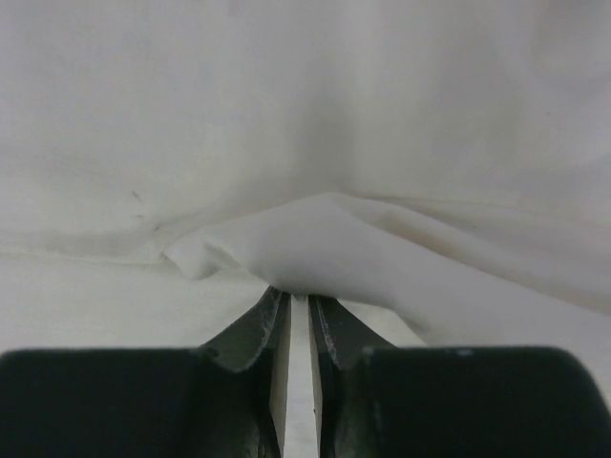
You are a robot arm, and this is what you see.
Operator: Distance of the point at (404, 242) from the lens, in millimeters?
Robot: approximately 153 mm
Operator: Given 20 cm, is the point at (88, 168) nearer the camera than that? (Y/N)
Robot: Y
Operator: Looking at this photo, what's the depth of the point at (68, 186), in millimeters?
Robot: approximately 137 mm
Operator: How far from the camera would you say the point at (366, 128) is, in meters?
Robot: approximately 0.136 m
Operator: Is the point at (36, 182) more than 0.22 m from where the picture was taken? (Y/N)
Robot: N
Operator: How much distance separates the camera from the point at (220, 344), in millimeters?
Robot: approximately 79 mm
